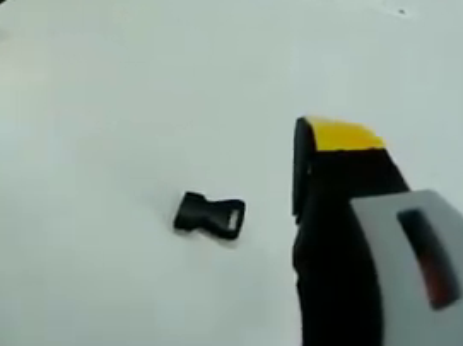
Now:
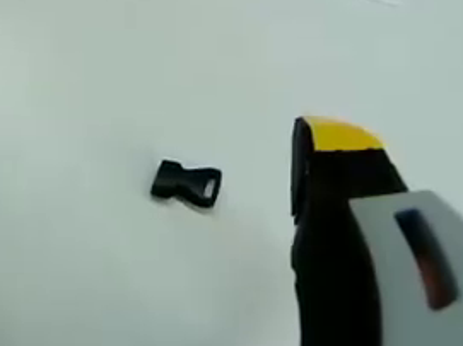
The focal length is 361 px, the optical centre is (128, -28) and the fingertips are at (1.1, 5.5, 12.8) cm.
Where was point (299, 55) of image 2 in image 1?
[314, 76]
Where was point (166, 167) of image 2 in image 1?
[189, 199]
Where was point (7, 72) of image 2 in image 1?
[21, 92]
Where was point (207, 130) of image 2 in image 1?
[223, 157]
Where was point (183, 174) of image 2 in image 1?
[207, 206]
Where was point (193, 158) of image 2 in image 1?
[214, 189]
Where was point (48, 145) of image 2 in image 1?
[65, 172]
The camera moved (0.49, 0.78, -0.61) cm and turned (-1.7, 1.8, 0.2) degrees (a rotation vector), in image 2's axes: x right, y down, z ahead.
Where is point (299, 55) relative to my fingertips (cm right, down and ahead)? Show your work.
Match in image 1: (314, 76)
Lens distortion: too large to triangulate
Depth by eye ≈ 26.9 cm
Right of the camera ≈ 14.1 cm
Down from the camera ≈ 6.9 cm
From the fingertips = (right, down, depth) - fingertips = (14.1, 6.9, 26.9) - (1.1, 5.5, 12.8) = (13.0, 1.4, 14.1) cm
Between the fingers? no
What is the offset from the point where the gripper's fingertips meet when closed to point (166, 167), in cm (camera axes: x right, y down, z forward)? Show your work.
Match in image 1: (189, 199)
Lens distortion: too large to triangulate
Depth by eye ≈ 15.0 cm
Right of the camera ≈ 1.8 cm
Down from the camera ≈ 9.2 cm
From the fingertips = (right, down, depth) - fingertips = (1.8, 9.2, 15.0) - (1.1, 5.5, 12.8) = (0.7, 3.7, 2.2) cm
Between the fingers? no
